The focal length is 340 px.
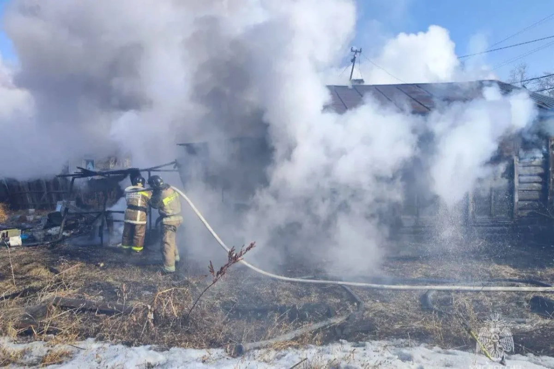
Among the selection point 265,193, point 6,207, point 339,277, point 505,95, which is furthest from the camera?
point 6,207

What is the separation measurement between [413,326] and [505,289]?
1.61m

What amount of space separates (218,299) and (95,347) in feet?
5.76

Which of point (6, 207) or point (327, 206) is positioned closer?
point (327, 206)

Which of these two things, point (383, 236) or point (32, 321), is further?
point (383, 236)

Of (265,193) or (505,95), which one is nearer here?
(265,193)

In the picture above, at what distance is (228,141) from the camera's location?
7.93 meters

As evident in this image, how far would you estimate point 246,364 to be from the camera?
3.25 meters

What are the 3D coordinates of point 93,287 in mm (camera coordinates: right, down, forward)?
(-2946, 1653, 5438)

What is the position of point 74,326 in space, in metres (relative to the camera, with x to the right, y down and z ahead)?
(-2.33, 1.63, 3.88)

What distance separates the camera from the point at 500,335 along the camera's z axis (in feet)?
12.4

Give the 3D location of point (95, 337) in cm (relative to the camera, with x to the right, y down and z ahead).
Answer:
(-199, 168, 370)

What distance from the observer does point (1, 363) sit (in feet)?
10.5

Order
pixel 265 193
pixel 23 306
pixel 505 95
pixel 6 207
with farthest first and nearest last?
pixel 6 207, pixel 505 95, pixel 265 193, pixel 23 306

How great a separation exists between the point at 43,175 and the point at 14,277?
24.6 ft

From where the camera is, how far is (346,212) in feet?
25.6

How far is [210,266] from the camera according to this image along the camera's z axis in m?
4.24

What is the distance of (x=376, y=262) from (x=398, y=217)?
1816 mm

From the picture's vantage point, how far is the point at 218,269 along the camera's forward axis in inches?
255

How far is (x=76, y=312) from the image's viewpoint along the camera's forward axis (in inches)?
165

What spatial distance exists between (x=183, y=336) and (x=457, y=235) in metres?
7.41

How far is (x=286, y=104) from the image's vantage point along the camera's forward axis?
6.39 meters

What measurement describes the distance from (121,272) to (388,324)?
4.73m
